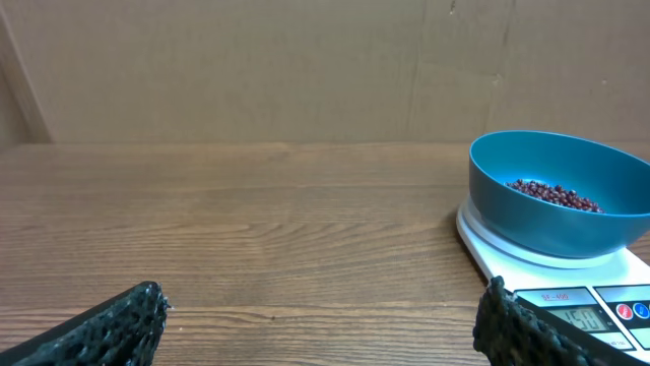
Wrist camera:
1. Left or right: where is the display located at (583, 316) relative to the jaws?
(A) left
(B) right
(B)
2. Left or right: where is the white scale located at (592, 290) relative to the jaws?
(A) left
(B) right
(B)
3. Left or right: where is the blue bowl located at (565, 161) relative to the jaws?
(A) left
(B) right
(B)
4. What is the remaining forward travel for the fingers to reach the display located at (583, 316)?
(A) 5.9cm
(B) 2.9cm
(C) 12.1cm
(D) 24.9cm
(C)
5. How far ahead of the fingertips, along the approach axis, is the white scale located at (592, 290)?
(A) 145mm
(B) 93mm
(A)
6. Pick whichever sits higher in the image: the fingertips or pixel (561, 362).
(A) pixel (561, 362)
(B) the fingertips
(B)
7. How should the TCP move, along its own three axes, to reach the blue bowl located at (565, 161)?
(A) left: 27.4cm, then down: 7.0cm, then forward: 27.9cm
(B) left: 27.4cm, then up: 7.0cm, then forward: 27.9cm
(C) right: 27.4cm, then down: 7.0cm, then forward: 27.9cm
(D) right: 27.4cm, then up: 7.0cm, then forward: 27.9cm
(C)
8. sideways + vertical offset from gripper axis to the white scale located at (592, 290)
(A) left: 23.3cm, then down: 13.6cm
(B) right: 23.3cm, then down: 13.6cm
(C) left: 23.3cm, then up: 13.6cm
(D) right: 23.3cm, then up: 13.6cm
(B)
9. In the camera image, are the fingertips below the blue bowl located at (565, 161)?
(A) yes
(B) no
(A)
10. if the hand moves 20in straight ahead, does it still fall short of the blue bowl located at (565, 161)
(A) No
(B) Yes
(A)
